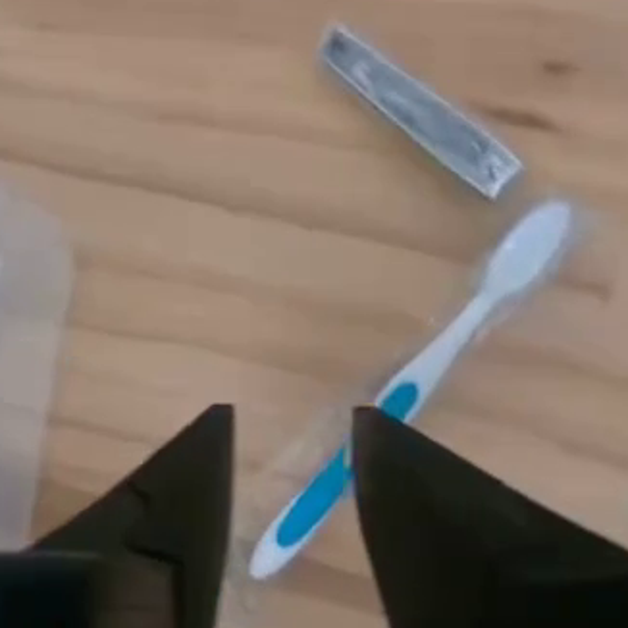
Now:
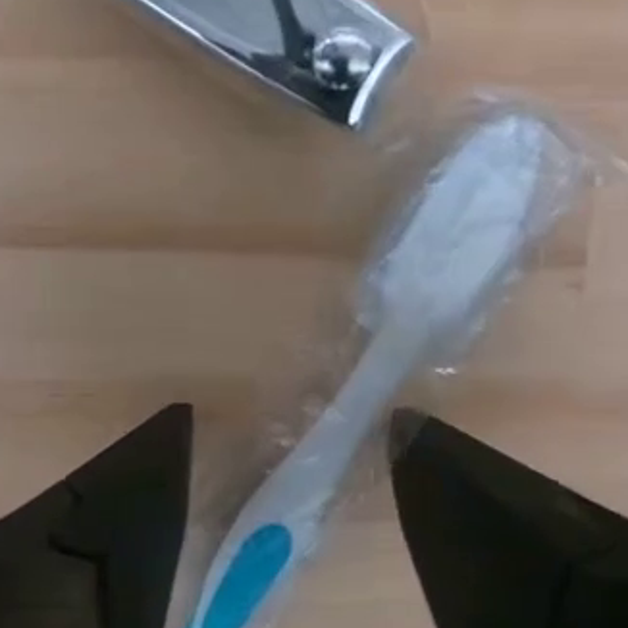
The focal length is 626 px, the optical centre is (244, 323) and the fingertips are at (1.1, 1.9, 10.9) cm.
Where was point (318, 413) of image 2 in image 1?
[442, 330]
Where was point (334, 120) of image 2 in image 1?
[483, 197]
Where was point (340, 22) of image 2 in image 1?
[492, 152]
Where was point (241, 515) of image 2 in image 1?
[394, 378]
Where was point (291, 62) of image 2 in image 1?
[469, 168]
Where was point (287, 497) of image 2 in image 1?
[420, 370]
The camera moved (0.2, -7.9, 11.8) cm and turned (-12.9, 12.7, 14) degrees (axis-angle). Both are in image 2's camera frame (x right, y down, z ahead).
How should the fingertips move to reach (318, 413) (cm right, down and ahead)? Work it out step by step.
Match in image 1: (442, 330)
Lens distortion: small
Corrected for the turn = (442, 330) rotated by (12.9, -12.7, -14) degrees = (280, 159)
Parallax in y = 159 - 413 = -254 px
Pixels from centre = 159 - 323 = -164 px
Depth = (focal length * move down - pixels from centre * move ahead) / parallax = (626 * (-7.9) - (-164) * 11.8) / (-254) = (-4945.4 - (-1935.2)) / (-254) = -3010.2 / (-254) = 11.9 cm
Right of the camera = (x - centre x) * depth / focal length = (318 - 244) * 11.9 / 626 = 1.4 cm
Down from the camera = (y - centre y) * depth / focal length = (413 - 323) * 11.9 / 626 = 1.7 cm
Offset = (right, down, depth) - fingertips = (1.4, 1.7, 11.9) - (1.1, 1.9, 10.9) = (0.3, -0.2, 1.0) cm
Would closing now pinch that exact spot? maybe
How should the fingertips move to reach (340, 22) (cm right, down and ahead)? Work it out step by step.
Match in image 1: (492, 152)
Lens distortion: too large to triangulate
Depth: about 10.6 cm
Right of the camera = (x - centre x) * depth / focal length = (340 - 244) * 10.6 / 626 = 1.6 cm
Down from the camera = (y - centre y) * depth / focal length = (22 - 323) * 10.6 / 626 = -5.1 cm
Offset = (right, down, depth) - fingertips = (1.6, -5.1, 10.6) - (1.1, 1.9, 10.9) = (0.5, -7.0, -0.3) cm
Would closing now pinch that exact spot? no
